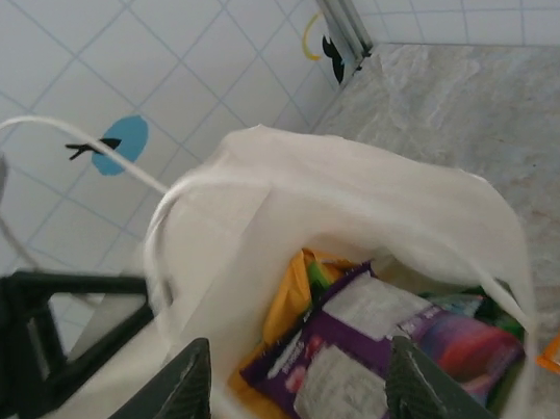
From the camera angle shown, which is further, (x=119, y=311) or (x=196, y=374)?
(x=119, y=311)

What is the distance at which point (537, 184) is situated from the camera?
389 millimetres

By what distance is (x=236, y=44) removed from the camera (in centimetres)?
56.2

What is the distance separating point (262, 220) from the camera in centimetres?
26.3

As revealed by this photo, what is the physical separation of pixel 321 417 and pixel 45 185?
0.39m

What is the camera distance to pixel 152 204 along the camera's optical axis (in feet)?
1.82

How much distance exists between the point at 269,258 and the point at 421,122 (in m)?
0.33

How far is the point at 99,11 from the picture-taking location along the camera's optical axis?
0.45 metres

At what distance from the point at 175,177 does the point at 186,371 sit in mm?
509

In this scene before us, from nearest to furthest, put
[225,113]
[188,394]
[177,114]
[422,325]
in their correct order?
[188,394] → [422,325] → [177,114] → [225,113]

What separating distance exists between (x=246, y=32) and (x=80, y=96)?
23.7cm

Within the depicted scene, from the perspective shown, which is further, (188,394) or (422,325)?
(422,325)

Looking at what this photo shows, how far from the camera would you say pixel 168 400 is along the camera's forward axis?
66mm

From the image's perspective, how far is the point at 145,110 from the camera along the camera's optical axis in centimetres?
51.0

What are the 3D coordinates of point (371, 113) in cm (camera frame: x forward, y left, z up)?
(57.0, -12.8, 13.5)

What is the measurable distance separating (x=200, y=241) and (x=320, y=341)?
110 mm

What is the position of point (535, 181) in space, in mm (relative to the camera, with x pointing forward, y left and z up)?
(392, -252, 28)

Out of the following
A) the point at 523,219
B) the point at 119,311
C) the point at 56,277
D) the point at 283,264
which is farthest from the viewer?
the point at 523,219

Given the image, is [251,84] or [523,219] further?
[251,84]

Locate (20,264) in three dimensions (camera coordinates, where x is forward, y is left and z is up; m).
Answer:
(0.472, 0.298, -0.063)

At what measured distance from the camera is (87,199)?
1.635 ft

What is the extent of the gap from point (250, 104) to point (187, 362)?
0.56 meters

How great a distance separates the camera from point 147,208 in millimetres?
552
